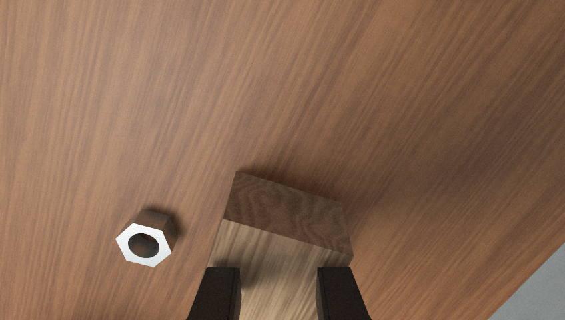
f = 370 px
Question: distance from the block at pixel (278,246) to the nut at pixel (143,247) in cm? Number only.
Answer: 6.7

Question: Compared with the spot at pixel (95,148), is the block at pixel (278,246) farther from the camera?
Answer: Nope.

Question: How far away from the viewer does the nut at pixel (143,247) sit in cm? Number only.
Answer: 15.2

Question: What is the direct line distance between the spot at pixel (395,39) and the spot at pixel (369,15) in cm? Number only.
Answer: 1.2

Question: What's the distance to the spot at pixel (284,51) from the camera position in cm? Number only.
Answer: 12.1

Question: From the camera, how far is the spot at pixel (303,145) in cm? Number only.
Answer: 13.6

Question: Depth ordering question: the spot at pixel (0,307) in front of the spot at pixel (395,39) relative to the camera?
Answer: Nope.

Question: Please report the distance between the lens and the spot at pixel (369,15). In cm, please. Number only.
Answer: 11.6

